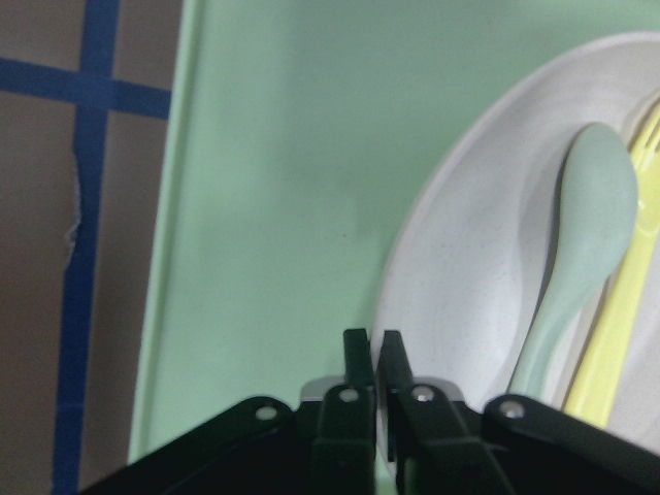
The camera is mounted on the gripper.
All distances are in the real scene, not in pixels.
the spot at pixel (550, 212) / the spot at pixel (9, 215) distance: 196 mm
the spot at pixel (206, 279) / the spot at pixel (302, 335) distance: 49 mm
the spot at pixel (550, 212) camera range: 189 mm
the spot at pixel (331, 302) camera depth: 210 mm
